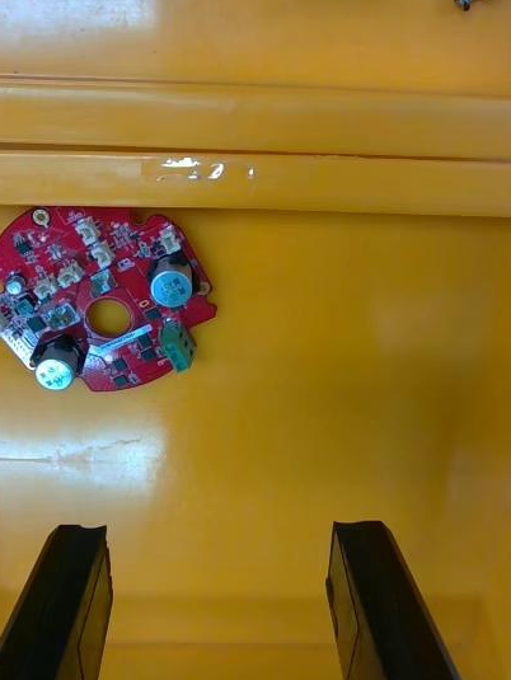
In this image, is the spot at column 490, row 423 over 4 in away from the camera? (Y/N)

Y

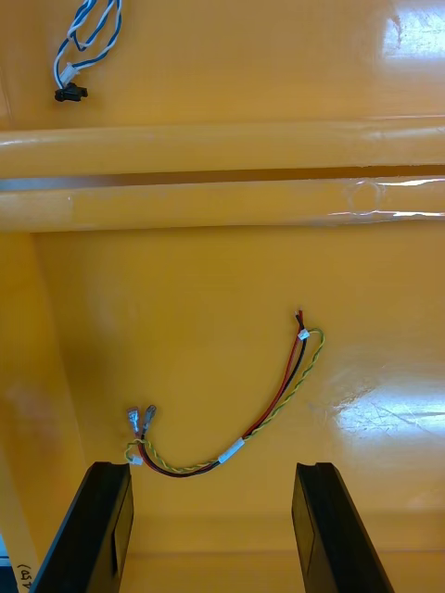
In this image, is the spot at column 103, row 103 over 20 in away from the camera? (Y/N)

N

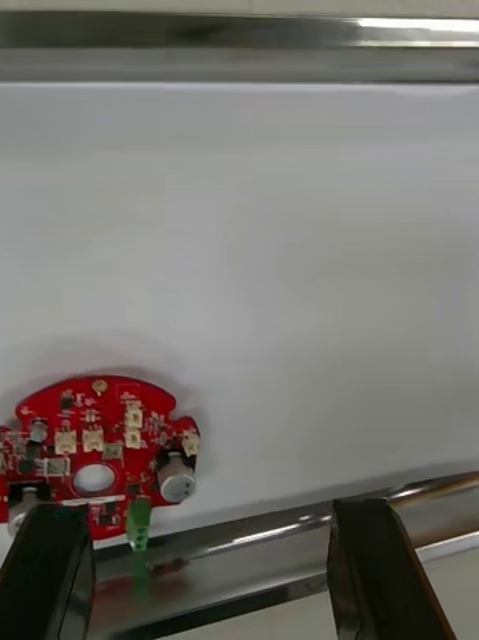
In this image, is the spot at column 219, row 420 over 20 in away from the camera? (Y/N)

N

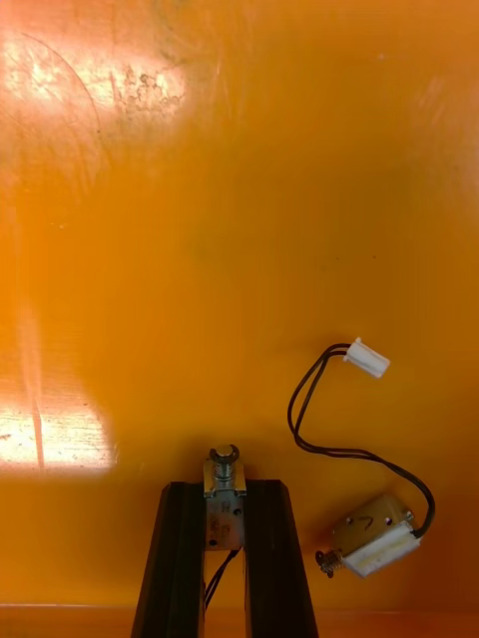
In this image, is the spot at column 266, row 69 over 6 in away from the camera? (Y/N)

N

